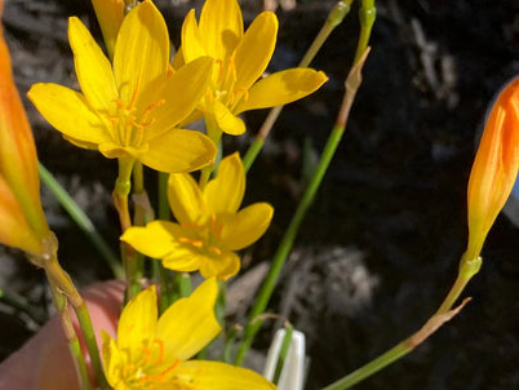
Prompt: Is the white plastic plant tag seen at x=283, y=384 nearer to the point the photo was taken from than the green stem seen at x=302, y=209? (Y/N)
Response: N

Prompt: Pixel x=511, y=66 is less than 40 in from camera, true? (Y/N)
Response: Y

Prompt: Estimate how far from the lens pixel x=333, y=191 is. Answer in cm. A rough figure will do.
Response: 51 cm

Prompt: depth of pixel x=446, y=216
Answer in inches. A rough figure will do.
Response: 20 in

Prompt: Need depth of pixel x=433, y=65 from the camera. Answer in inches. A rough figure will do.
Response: 21 in

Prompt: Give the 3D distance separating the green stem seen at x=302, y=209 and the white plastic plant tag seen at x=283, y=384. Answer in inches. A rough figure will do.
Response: 3 in

